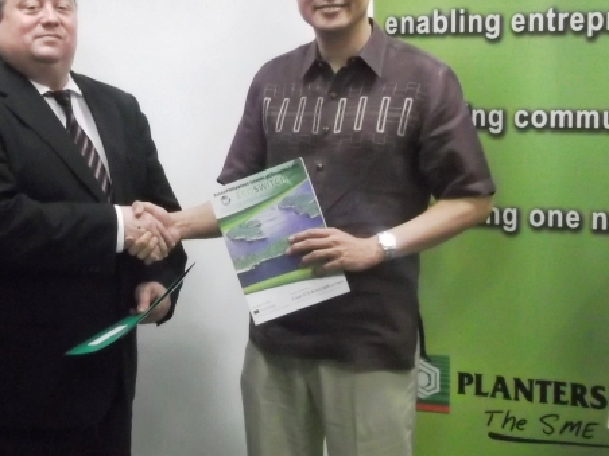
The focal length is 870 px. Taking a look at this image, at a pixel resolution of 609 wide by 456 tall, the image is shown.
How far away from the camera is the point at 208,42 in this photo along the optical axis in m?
2.81

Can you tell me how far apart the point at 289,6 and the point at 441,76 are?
832 millimetres

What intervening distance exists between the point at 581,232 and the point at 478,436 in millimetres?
637

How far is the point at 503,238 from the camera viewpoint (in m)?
2.53

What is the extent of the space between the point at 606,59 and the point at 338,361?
108 cm

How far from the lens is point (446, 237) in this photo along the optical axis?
2.13 metres

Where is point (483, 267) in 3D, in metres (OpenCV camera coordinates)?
(0.49, 0.11, 2.54)

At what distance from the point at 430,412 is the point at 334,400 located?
553mm

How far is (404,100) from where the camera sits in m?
2.10

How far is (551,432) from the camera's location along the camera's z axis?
8.40ft

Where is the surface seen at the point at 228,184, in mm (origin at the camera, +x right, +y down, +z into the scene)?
(-180, -101, 2049)

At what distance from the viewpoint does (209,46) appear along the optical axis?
2.81m

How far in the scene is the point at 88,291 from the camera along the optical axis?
2.08m

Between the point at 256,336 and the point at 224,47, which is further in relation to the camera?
the point at 224,47

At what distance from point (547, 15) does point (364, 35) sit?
589 mm

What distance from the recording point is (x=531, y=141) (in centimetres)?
249

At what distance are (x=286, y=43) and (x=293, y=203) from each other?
3.08 ft

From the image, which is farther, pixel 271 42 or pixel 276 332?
pixel 271 42

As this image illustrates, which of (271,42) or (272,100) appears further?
(271,42)

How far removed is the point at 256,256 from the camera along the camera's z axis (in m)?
2.06

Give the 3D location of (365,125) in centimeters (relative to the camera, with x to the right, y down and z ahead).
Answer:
(14, -24, 210)
